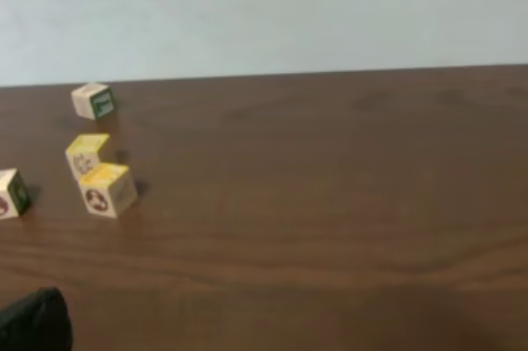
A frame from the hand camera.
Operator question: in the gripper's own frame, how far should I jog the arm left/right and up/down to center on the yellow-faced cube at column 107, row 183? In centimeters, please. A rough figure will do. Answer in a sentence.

In gripper coordinates, pointing the fingers straight at the yellow-faced cube at column 107, row 183 calls for a shift of 16 centimeters left and 12 centimeters down.

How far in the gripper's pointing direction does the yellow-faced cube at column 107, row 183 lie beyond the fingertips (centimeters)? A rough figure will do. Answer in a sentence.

Depth-wise, along the approach, the yellow-faced cube at column 107, row 183 lies in front of the fingers by 27 centimeters.

